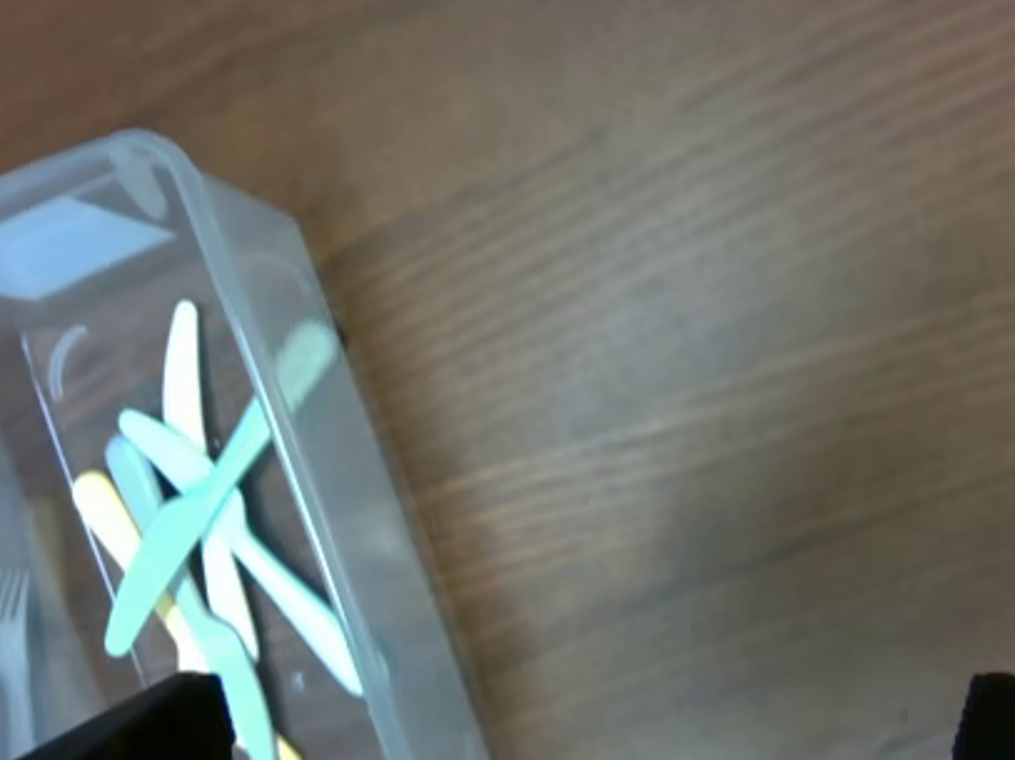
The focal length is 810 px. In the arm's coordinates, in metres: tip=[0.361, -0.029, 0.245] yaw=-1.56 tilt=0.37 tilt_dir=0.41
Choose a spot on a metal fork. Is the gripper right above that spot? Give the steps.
Metal fork: pixel (3, 639)
Spot straight below the gripper: (674, 454)
Error right in the picture ≈ -0.310 m
Error up in the picture ≈ -0.092 m
Picture right, in the arm's axes = (cos(yaw), sin(yaw)) = (cos(-1.56), sin(-1.56)) = (0.011, -1.000)
Picture up, in the arm's axes = (-sin(yaw), cos(yaw)) = (1.000, 0.011)
Move = error right · picture right + error up · picture up = -0.310 · (0.011, -1.000) + (-0.092) · (1.000, 0.011) = (-0.095, 0.309) m
New position = tip + move = (0.361, -0.029) + (-0.095, 0.309) = (0.266, 0.280) m
Distance to move = √((-0.095)² + 0.309²) = 0.323 m
Lined up (within 0.02 m)? 0.323 ≥ 0.02, so no
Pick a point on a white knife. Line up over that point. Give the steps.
White knife: pixel (180, 367)
Spot straight below the gripper: (674, 454)
Error right in the picture ≈ -0.229 m
Error up in the picture ≈ 0.035 m
Picture right, in the arm's axes = (cos(yaw), sin(yaw)) = (cos(-1.56), sin(-1.56)) = (0.011, -1.000)
Picture up, in the arm's axes = (-sin(yaw), cos(yaw)) = (1.000, 0.011)
Move = error right · picture right + error up · picture up = -0.229 · (0.011, -1.000) + 0.035 · (1.000, 0.011) = (0.032, 0.229) m
New position = tip + move = (0.361, -0.029) + (0.032, 0.229) = (0.393, 0.200) m
Distance to move = √(0.032² + 0.229²) = 0.231 m
Lined up to begin with (within 0.02 m)? 0.231 ≥ 0.02, so no
